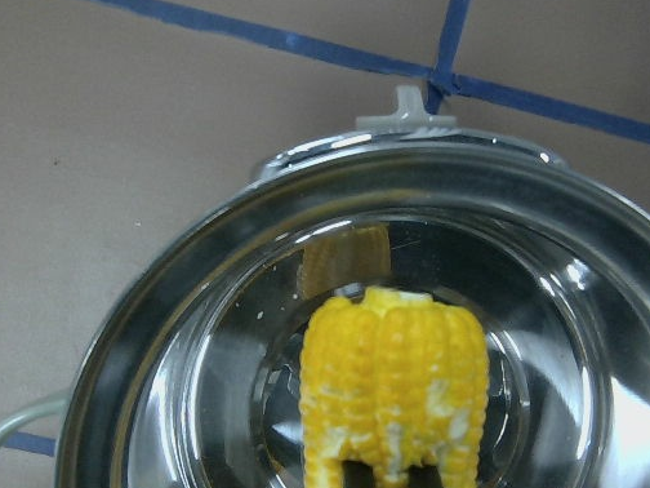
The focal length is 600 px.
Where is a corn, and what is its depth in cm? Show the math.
Position in the image: (393, 363)
Endpoints: (303, 438), (480, 438)
Size in pixels = 480 - 303 = 177 px
Actual size ≈ 4.6 cm
Distance = focal length · actual size / size in pixels = 600 · 4.6 / 177 = 15.6 cm
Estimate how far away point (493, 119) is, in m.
0.313
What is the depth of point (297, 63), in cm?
30.6
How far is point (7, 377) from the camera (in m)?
0.323
